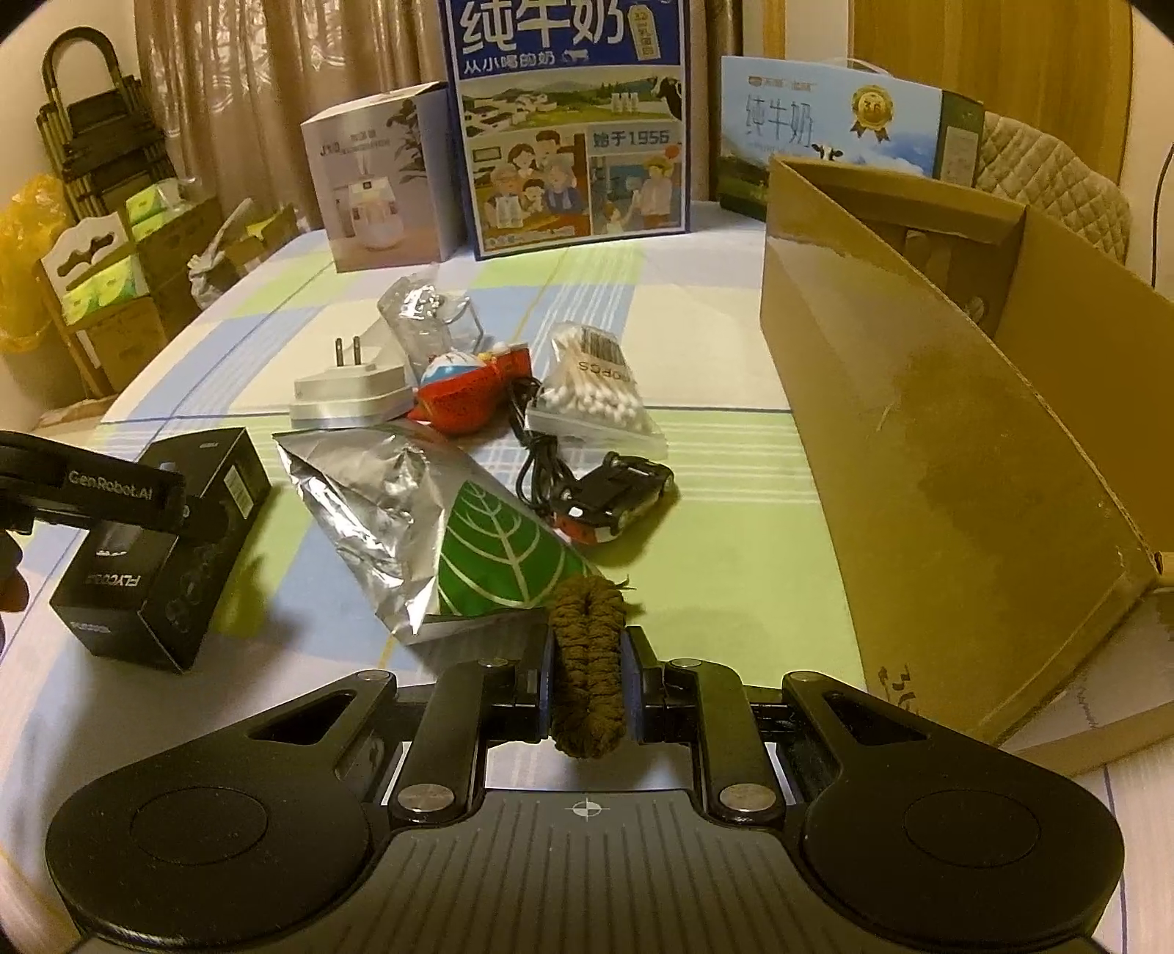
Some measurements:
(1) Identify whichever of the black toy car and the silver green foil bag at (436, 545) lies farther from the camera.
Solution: The black toy car, by depth.
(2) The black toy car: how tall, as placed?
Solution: I'd say 2.6 centimetres.
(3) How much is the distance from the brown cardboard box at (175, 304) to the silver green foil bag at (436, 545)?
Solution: Approximately 124.0 centimetres.
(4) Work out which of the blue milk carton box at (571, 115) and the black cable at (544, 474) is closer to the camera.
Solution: Should be the black cable.
